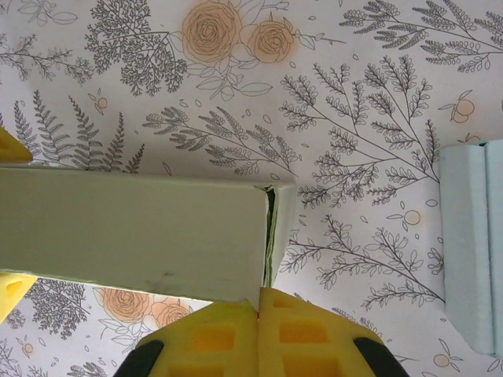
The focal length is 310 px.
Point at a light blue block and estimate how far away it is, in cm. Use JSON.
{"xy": [471, 243], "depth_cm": 14.3}
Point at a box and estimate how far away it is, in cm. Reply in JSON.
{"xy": [134, 232], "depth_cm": 9.0}
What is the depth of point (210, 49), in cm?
20.0
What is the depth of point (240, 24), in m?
0.196
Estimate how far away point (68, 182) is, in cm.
10.4
